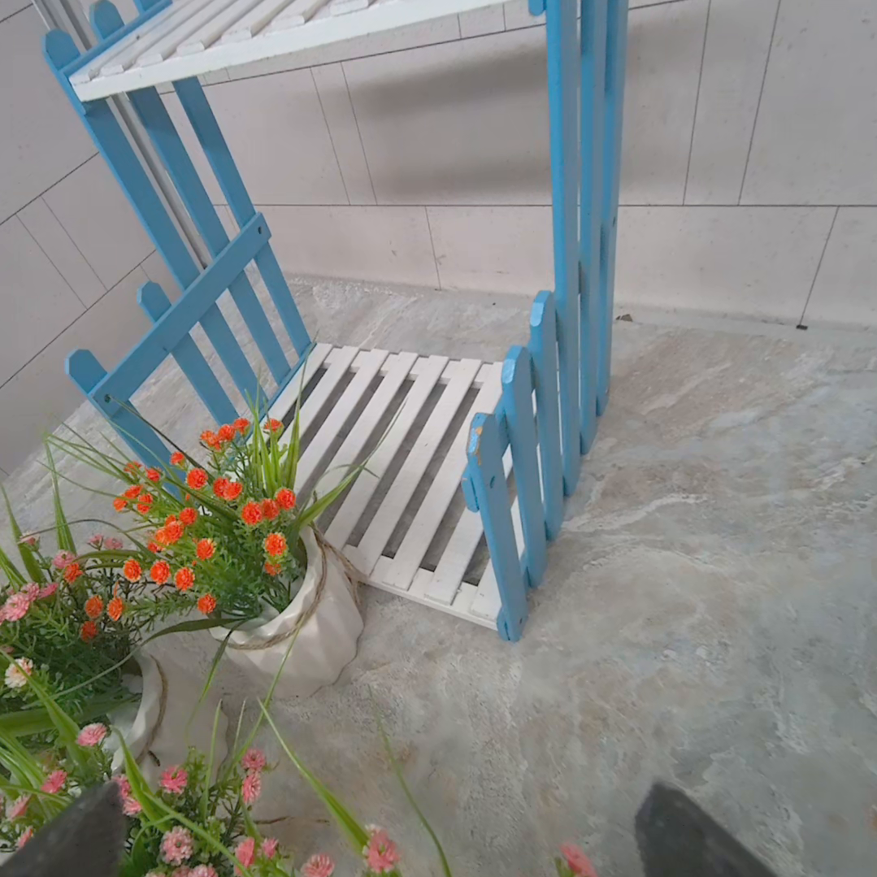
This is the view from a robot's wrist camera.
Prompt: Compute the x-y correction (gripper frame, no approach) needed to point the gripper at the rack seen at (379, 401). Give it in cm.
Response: left: 0.6 / down: 6.1

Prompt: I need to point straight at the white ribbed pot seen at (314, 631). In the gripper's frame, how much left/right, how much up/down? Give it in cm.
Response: left: 4.2 / down: 12.3

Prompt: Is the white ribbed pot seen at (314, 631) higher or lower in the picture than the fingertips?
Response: higher

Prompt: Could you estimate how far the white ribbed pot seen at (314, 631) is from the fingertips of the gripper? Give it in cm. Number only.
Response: 23.4

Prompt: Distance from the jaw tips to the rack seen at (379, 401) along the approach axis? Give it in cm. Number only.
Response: 41.9

